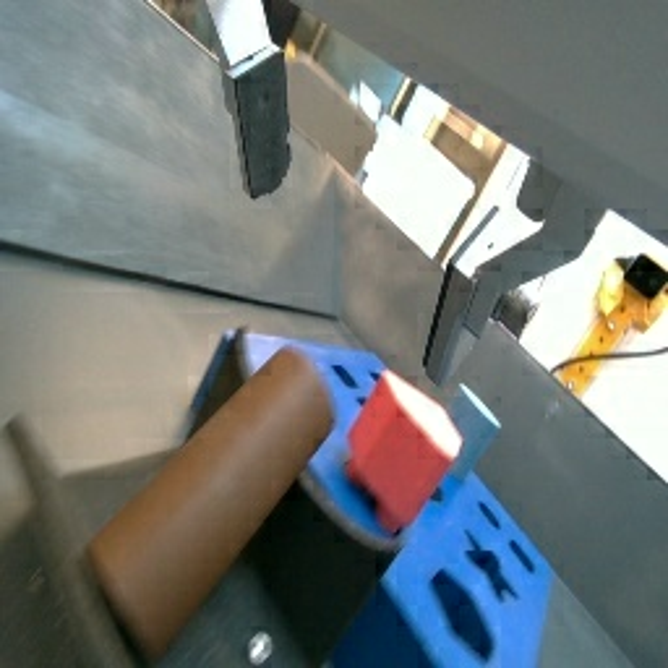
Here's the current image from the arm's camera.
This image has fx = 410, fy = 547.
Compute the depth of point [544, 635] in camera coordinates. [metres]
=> 0.382 m
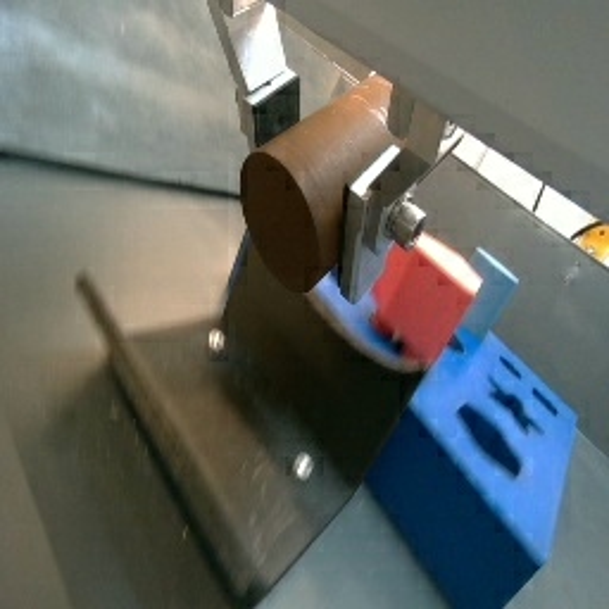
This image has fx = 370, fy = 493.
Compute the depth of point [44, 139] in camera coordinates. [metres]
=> 0.272 m
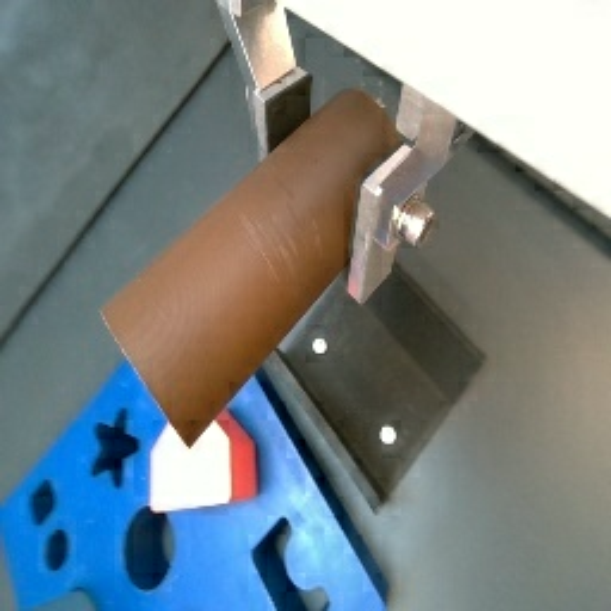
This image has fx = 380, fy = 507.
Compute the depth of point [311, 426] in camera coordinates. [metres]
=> 0.308 m
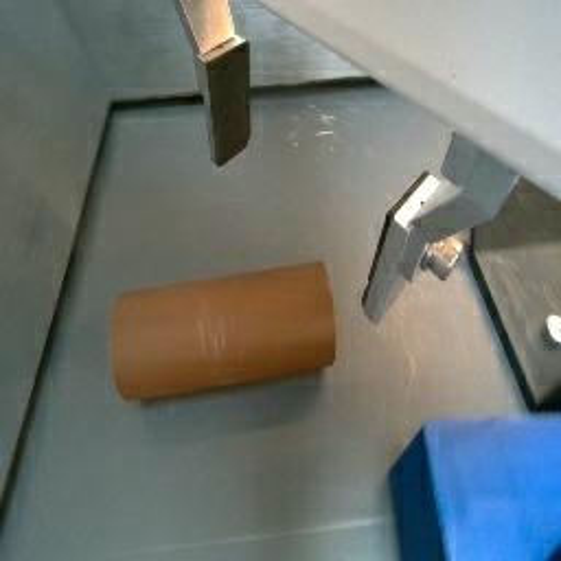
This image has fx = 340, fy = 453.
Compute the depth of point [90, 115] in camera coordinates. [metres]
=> 0.262 m
